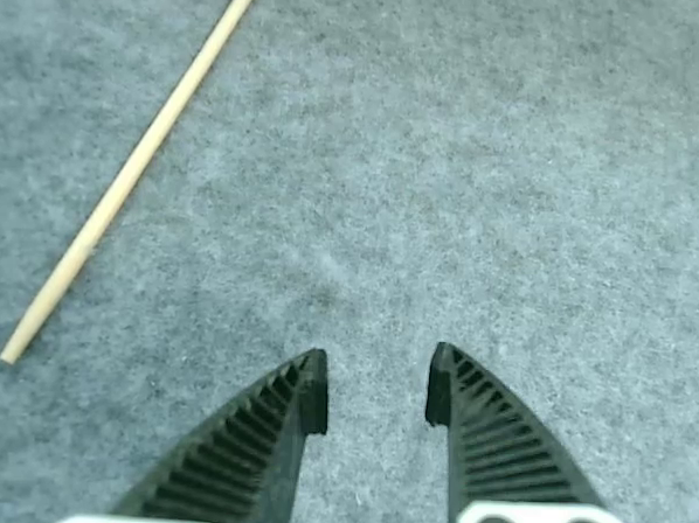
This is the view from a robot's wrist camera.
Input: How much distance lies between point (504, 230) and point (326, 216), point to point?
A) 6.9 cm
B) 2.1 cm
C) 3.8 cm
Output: A
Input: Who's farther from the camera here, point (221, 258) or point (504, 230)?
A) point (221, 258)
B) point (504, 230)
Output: B
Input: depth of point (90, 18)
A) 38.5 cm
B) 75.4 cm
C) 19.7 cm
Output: C
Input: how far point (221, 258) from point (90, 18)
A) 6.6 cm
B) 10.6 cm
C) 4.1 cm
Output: B
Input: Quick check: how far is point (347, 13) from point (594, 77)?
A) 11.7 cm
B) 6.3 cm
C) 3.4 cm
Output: A
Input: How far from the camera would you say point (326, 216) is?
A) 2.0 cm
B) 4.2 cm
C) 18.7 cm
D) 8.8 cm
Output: C
